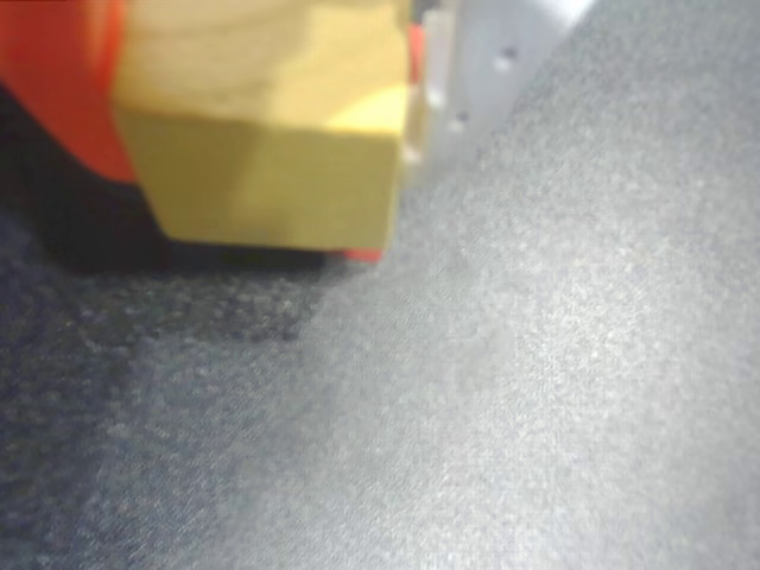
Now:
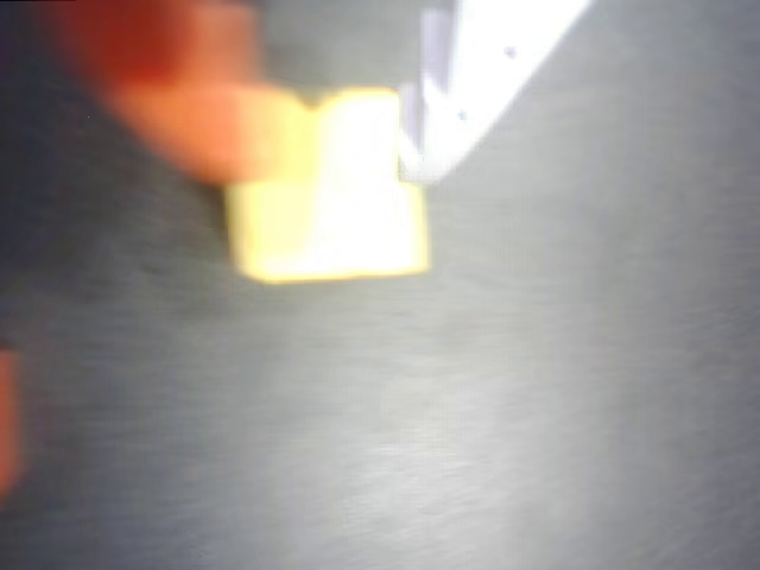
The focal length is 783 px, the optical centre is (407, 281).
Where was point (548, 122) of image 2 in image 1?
[570, 331]
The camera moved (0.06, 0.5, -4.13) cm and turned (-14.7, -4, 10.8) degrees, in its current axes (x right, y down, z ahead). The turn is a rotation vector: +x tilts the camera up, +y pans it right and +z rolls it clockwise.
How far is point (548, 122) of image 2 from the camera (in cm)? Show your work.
In image 1: (570, 331)
Lens distortion: small
Without the rotation = (570, 331) rotated by (14.7, 4, -10.8) degrees = (620, 90)
Parallax in x = 620 − 548 = 72 px
Pixels from centre = 620 − 407 = 213 px
Depth = (focal length × move right − pixels from centre × move ahead) ÷ parallax = (783 × 0.06 − 213 × (-4.13)) ÷ 72 = (46.98 − (-879.69)) ÷ 72 = 926.67 ÷ 72 = 12.9 cm
